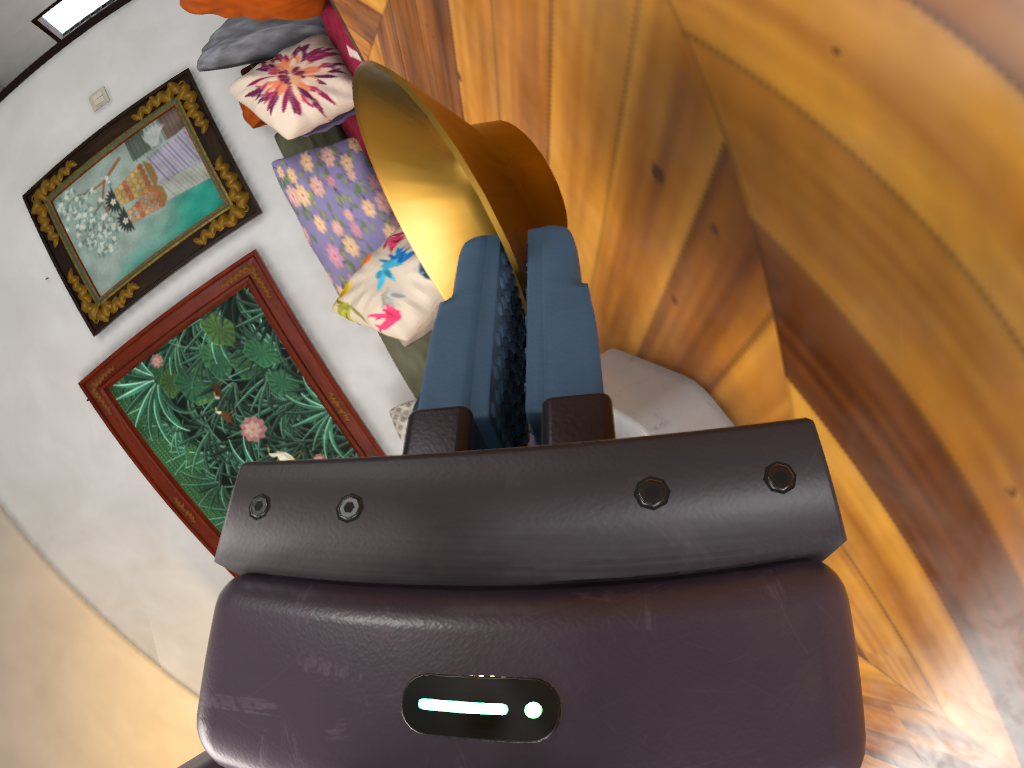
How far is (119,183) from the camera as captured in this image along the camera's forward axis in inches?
57.82

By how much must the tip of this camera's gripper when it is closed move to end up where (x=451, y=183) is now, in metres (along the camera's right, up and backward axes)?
(-0.027, 0.050, -0.047)

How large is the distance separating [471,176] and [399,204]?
0.366 ft

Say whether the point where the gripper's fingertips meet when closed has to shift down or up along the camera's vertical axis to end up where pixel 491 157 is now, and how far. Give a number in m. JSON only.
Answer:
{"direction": "up", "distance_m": 0.032}

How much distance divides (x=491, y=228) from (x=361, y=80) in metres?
0.075

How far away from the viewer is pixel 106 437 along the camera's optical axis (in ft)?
5.627

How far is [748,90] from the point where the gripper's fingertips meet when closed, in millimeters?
101

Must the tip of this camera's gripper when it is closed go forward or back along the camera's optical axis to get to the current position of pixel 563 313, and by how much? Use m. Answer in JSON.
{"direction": "back", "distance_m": 0.036}

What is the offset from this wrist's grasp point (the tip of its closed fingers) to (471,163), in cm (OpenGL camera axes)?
(-1.3, 2.2, 2.9)

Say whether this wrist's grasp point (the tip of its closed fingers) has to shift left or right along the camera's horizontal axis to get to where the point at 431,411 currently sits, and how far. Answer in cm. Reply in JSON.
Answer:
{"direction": "left", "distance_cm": 1.8}

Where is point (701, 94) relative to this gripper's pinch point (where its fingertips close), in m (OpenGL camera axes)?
(0.063, 0.078, -0.018)

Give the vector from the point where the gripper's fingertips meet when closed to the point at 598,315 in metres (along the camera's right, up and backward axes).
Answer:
(0.056, 0.022, -0.210)

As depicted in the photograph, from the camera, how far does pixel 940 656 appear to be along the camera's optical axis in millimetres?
160

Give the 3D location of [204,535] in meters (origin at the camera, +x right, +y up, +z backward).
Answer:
(-1.466, -0.722, -1.975)

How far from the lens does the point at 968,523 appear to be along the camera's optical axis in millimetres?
126

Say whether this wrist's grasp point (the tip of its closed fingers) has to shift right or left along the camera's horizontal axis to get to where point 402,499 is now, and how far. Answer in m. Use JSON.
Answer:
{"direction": "left", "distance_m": 0.020}

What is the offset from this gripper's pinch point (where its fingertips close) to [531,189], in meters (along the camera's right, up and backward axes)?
(0.001, 0.030, -0.006)

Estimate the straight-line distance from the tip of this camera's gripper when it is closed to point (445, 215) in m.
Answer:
0.080

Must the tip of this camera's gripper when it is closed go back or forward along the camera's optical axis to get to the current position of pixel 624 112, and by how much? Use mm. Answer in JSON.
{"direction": "forward", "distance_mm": 61}

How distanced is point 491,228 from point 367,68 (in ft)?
0.261
